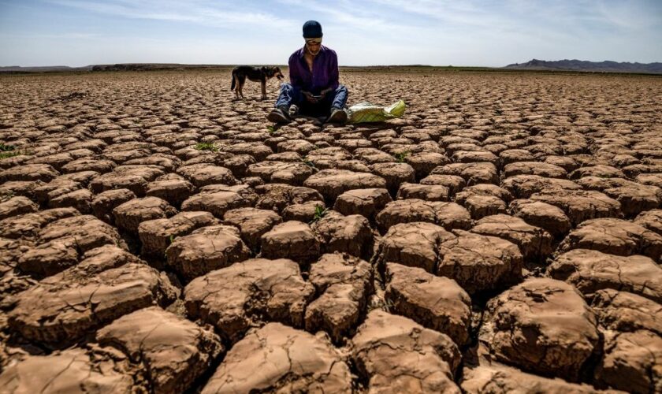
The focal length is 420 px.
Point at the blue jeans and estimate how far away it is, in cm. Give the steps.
Position in the image: (310, 107)
Edges: (277, 99), (346, 102)
Size in pixels = √((346 - 277)² + (102 - 99)²) = 69 px
True size ≈ 65.4 cm
Depth = focal length × true size / size in pixels = 420 × 65.4 / 69 = 398.1 cm
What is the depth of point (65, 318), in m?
1.477
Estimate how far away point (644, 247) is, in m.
1.776
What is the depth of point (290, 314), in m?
1.534
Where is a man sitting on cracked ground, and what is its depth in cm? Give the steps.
Position in the image: (312, 83)
Edges: (308, 115), (318, 22)
Size in pixels = √((318 - 308)² + (115 - 22)²) = 94 px
True size ≈ 88.0 cm
Depth = focal length × true size / size in pixels = 420 × 88.0 / 94 = 393.2 cm
